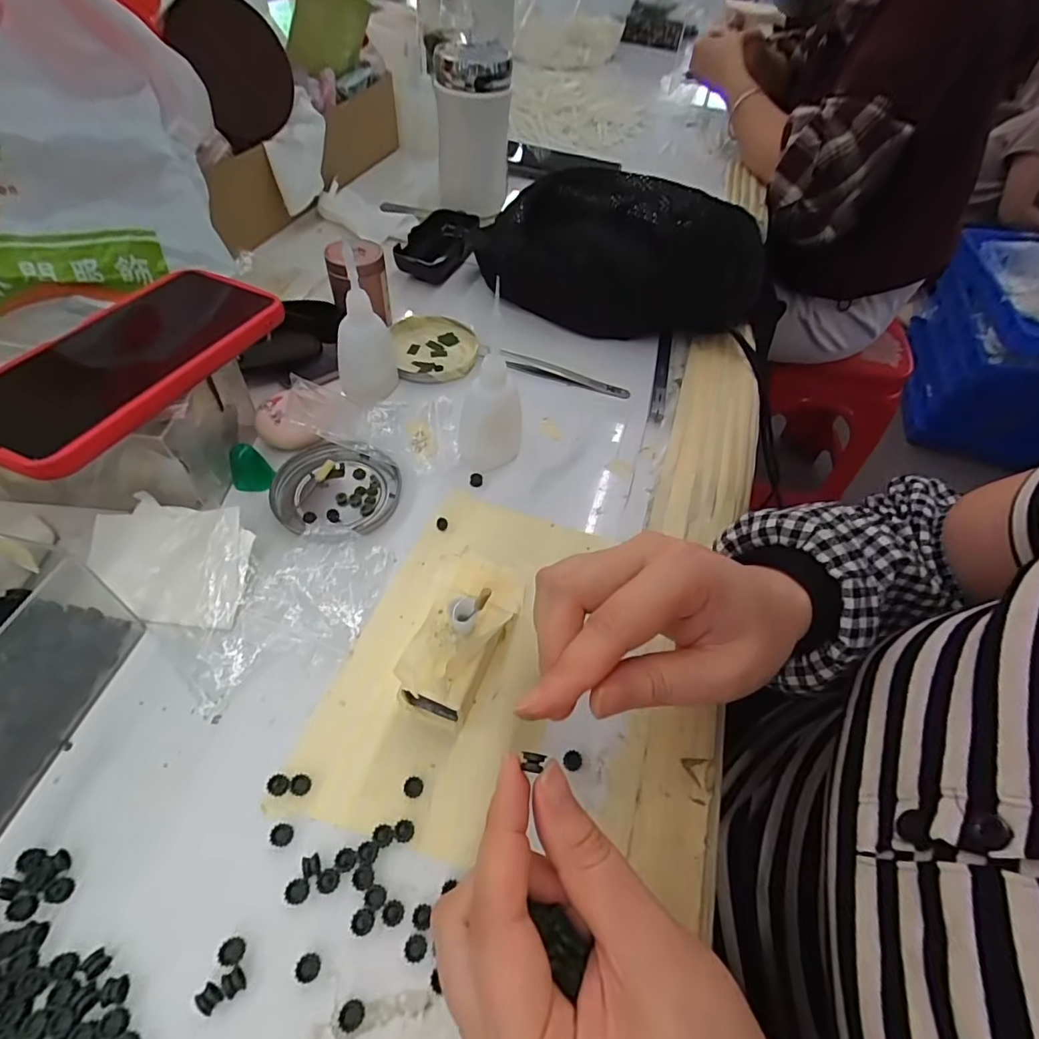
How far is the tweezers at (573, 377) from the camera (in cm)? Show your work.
Opposite edges: (503, 357), (630, 394)
Physical span across the line of sight ≈ 10.8 cm
Span in pixels = √((630 − 503)² + (394 − 357)²) = 132 px
Focal length ≈ 520 px
Distance from the camera = focal length × physical span / span in pixels = 520 × 10.8 / 132 = 42.5 cm
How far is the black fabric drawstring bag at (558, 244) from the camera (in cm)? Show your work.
Opposite edges: (419, 224), (766, 294)
Physical span across the line of sight ≈ 33.3 cm
Span in pixels = √((766 − 419)² + (294 − 224)²) = 354 px
Distance from the camera = focal length × physical span / span in pixels = 520 × 33.3 / 354 = 48.9 cm
